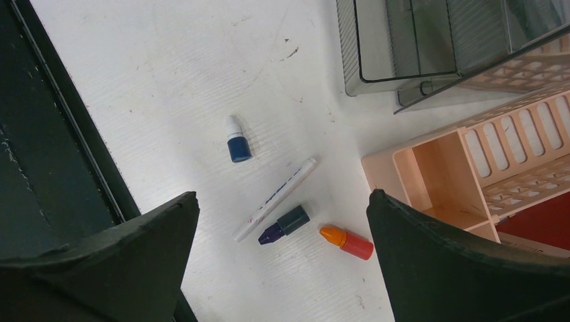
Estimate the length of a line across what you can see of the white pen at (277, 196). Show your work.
Real span ≈ 12.3 cm
Opposite edges: (234, 239), (314, 160)
Span in the image = √((314 - 234)² + (239 - 160)²) = 112 px
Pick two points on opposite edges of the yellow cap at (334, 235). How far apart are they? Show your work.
Real span ≈ 2.9 cm
Opposite edges: (320, 228), (346, 241)
Span in the image = √((346 - 320)² + (241 - 228)²) = 29 px
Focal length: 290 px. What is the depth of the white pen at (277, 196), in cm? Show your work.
Depth = focal length · real span / span in the image = 290 · 12.3 / 112 = 31.8 cm
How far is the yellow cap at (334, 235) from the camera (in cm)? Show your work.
Depth = focal length · real span / span in the image = 290 · 2.9 / 29 = 29.0 cm
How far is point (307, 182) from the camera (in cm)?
32.6
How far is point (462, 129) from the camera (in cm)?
24.9
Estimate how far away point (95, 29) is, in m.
0.319
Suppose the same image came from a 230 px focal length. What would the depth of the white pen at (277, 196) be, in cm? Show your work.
Depth = focal length · real span / span in the image = 230 · 12.3 / 112 = 25.3 cm
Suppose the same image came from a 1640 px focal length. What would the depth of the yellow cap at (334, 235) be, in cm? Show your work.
Depth = focal length · real span / span in the image = 1640 · 2.9 / 29 = 164.0 cm
